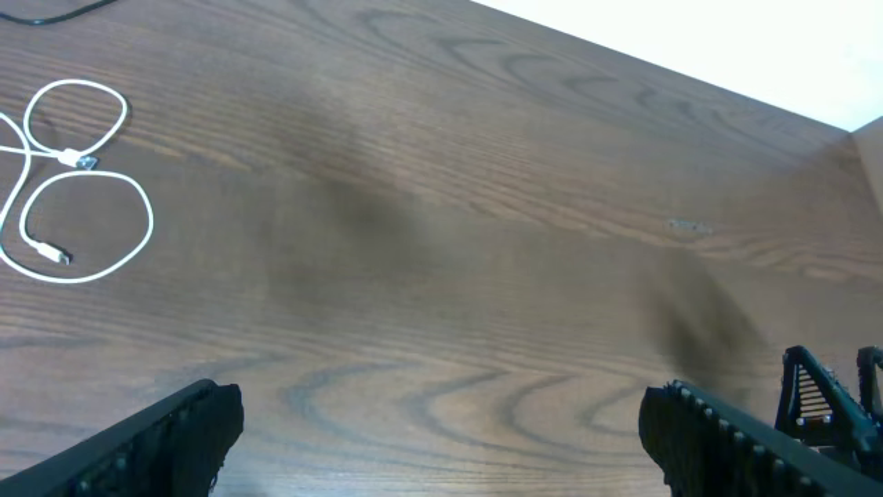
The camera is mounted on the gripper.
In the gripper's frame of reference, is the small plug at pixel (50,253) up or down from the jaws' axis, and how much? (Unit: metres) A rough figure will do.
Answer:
0.09 metres down
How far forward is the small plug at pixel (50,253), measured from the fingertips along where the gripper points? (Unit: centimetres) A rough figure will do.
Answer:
26 centimetres
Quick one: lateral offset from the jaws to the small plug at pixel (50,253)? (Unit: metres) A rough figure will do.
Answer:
0.33 metres to the left
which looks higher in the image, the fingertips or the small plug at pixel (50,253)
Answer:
the small plug at pixel (50,253)
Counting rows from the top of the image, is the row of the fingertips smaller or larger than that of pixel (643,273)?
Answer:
larger
